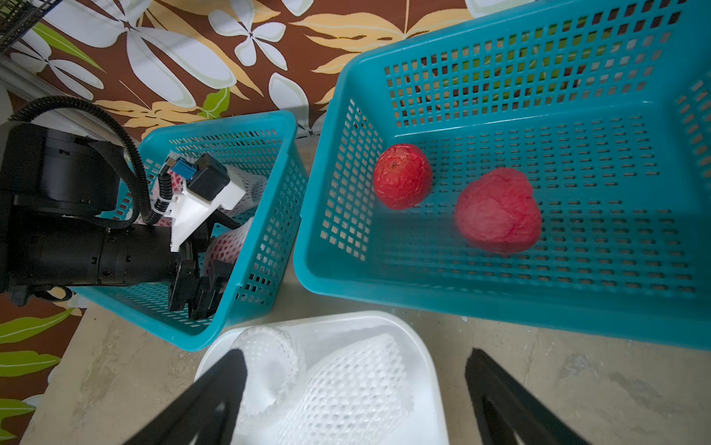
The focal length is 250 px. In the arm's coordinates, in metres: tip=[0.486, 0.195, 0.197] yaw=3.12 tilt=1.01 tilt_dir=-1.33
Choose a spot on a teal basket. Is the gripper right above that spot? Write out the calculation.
Teal basket: at (564, 91)
Going straight down, the gripper lands at: (424, 367)
Error right in the picture ≈ 0.182 m
Error up in the picture ≈ 0.245 m
Picture right, in the arm's axes = (cos(yaw), sin(yaw)) = (cos(3.12), sin(3.12)) = (-1.000, 0.022)
Picture up, in the arm's axes = (-sin(yaw), cos(yaw)) = (-0.022, -1.000)
Move = error right × picture right + error up × picture up = 0.182 × (-1.000, 0.022) + 0.245 × (-0.022, -1.000) = (-0.187, -0.241) m
New position = tip + move = (0.486, 0.195) + (-0.187, -0.241) = (0.299, -0.046) m
Length of the move = √((-0.187)² + (-0.241)²) = 0.305 m
Lined up (within 0.02 m)? 0.305 ≥ 0.02, so no
